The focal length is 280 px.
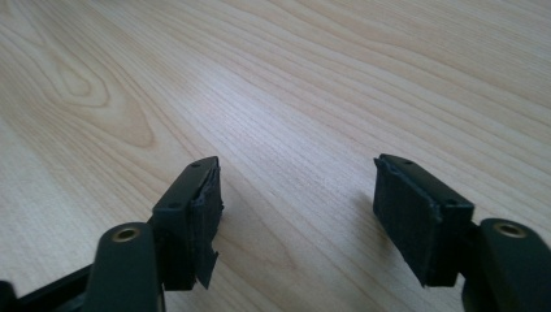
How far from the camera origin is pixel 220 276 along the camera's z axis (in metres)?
0.101

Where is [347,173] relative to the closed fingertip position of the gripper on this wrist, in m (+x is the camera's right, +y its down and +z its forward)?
(0.022, 0.001, 0.010)

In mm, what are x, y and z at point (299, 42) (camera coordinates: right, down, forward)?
(14, -67, 166)

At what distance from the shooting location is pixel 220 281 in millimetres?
100

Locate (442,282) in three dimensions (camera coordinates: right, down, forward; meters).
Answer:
(0.041, 0.031, 0.068)

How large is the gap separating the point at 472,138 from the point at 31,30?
257mm

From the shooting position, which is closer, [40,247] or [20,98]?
[40,247]

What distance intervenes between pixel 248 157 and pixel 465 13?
170 millimetres

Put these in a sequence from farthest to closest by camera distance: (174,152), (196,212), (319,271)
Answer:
(174,152)
(319,271)
(196,212)

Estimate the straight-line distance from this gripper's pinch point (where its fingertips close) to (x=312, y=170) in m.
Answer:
0.013

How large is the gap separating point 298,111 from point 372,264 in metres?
0.076

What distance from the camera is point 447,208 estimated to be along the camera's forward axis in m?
0.062

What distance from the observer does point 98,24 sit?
0.584ft

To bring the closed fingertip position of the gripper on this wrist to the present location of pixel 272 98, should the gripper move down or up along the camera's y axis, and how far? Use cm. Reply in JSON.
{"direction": "up", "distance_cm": 3.6}

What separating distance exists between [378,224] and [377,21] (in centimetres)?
13.1

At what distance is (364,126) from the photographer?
135mm

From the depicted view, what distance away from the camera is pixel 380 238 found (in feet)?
0.353

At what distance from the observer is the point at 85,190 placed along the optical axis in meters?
0.119

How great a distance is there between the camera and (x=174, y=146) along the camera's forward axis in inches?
5.11

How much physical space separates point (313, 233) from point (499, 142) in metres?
0.098

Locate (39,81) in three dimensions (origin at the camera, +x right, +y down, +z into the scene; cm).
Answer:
(-12.7, -4.0, 15.2)

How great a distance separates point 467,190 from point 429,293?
47 millimetres

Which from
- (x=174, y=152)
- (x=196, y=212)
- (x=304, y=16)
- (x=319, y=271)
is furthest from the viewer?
(x=304, y=16)

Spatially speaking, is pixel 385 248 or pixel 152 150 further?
pixel 152 150

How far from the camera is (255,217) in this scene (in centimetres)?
11.2

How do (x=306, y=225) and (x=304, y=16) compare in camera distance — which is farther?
(x=304, y=16)

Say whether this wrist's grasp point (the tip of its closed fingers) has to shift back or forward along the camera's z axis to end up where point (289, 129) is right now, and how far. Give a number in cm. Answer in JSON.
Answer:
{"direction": "forward", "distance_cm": 2.2}
